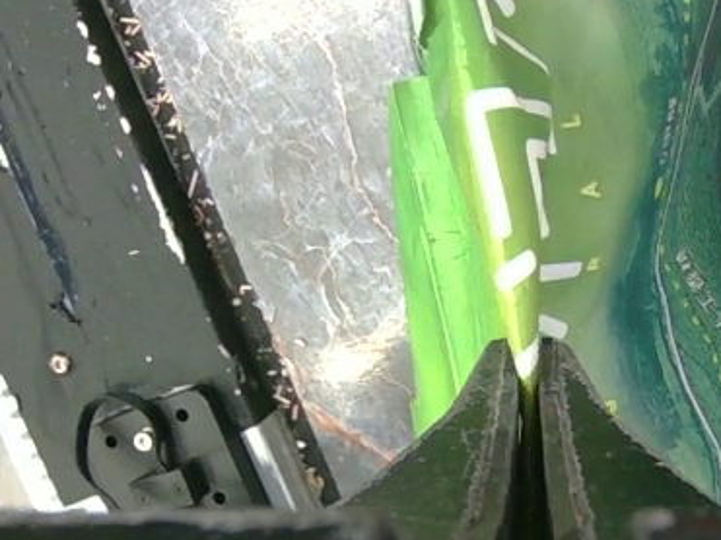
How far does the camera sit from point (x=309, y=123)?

354 millimetres

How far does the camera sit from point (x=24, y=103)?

406 millimetres

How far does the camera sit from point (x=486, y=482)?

86 millimetres

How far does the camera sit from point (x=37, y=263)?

413 millimetres

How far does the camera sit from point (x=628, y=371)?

157 millimetres

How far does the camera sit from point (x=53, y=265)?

410 millimetres

